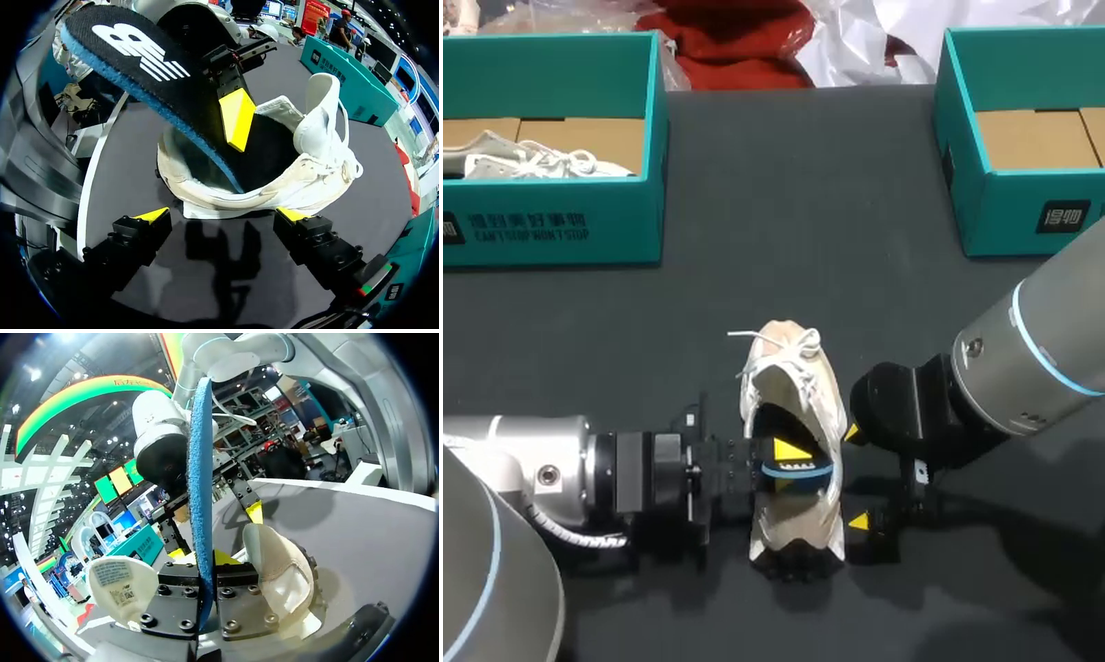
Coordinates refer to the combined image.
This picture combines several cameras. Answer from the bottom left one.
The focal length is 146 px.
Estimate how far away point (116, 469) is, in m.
6.08
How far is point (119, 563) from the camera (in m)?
0.10
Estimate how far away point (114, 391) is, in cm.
271.0
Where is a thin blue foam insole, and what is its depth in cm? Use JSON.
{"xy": [200, 457], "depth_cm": 7.1}
